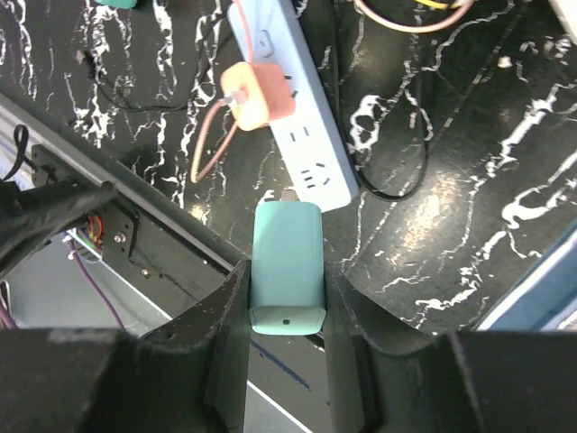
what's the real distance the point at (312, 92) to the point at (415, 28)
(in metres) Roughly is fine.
0.08 m
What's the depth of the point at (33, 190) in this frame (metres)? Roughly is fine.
0.41 m
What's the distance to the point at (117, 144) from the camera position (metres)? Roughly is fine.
0.41 m
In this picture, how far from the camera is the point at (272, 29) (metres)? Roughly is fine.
0.26 m
